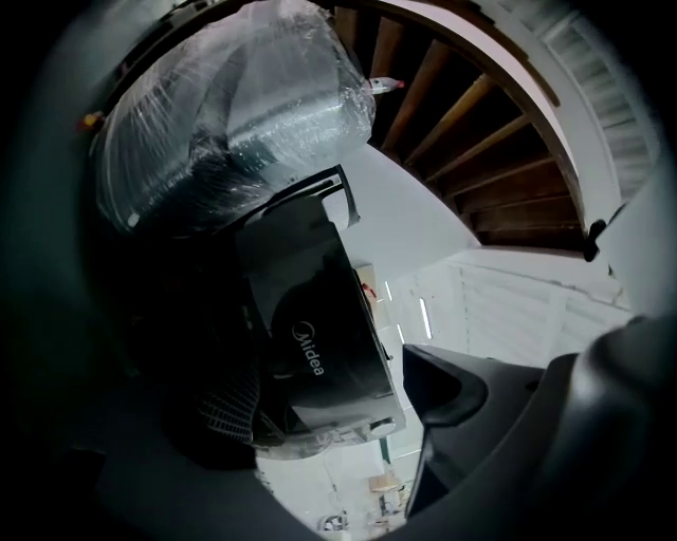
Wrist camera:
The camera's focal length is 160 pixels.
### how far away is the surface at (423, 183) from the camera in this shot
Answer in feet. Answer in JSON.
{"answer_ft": 4.7}

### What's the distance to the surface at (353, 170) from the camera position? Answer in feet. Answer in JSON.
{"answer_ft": 4.8}

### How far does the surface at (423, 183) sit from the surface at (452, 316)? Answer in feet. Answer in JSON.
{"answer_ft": 8.4}

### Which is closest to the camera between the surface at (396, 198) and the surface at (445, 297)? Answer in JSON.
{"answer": "surface at (396, 198)"}

